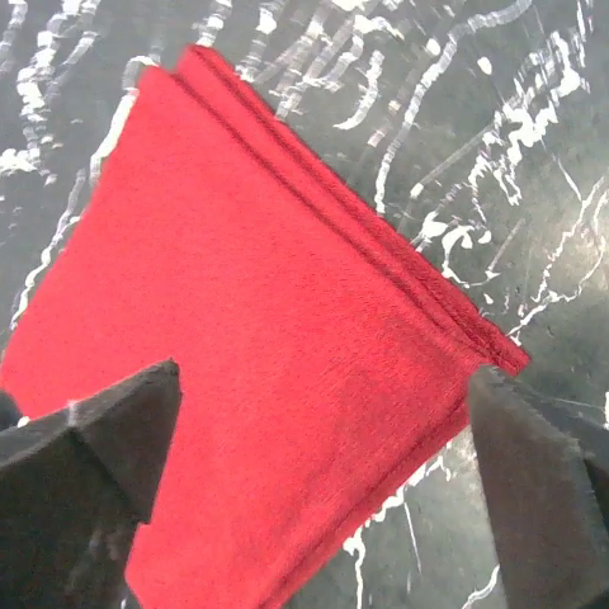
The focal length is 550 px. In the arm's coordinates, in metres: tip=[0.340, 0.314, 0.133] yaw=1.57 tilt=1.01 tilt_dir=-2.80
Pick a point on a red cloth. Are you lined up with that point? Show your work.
Red cloth: pixel (234, 272)
Spot straight below the gripper: (435, 360)
Gap right in the image ~ -0.112 m
Gap up in the image ~ 0.045 m
Image right, in the arm's axes = (cos(yaw), sin(yaw)) = (cos(1.57), sin(1.57)) = (0.001, 1.000)
Image up, in the arm's axes = (-sin(yaw), cos(yaw)) = (-1.000, 0.001)
Move = gap right * image right + gap up * image up = -0.112 * (0.001, 1.000) + 0.045 * (-1.000, 0.001) = (-0.045, -0.112) m
Goal = tip + move = (0.340, 0.314) + (-0.045, -0.112) = (0.295, 0.202) m
Length of the move = sqrt((-0.045)**2 + (-0.112)**2) = 0.121 m
Lined up (within 0.02 m)? 0.121 >= 0.02, so no
